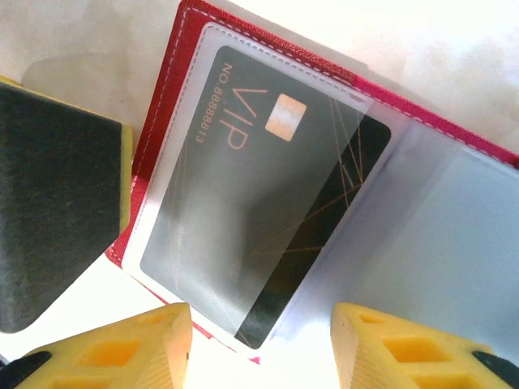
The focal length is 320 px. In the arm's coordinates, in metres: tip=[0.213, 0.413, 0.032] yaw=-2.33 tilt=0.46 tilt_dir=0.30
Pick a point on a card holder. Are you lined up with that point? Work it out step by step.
Card holder: pixel (145, 162)
Going straight down, the gripper lands at: (284, 285)
Gap right in the picture ≈ -0.057 m
Gap up in the picture ≈ 0.041 m
Picture right, in the arm's axes = (cos(yaw), sin(yaw)) = (cos(-2.33), sin(-2.33)) = (-0.688, -0.725)
Picture up, in the arm's axes = (-sin(yaw), cos(yaw)) = (0.725, -0.688)
Move = gap right * picture right + gap up * picture up = -0.057 * (-0.688, -0.725) + 0.041 * (0.725, -0.688) = (0.069, 0.013) m
New position = tip + move = (0.213, 0.413) + (0.069, 0.013) = (0.282, 0.426) m
Length of the move = sqrt(0.069^2 + 0.013^2) = 0.070 m
Lined up (within 0.02 m)? 0.070 >= 0.02, so no
